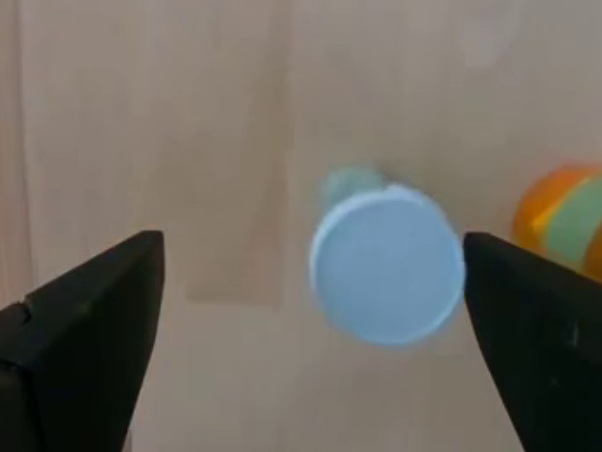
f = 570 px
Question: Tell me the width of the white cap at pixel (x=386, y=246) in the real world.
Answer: Looks like 0.027 metres.

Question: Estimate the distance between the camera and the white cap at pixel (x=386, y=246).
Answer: The white cap at pixel (x=386, y=246) sits about 0.100 metres away.

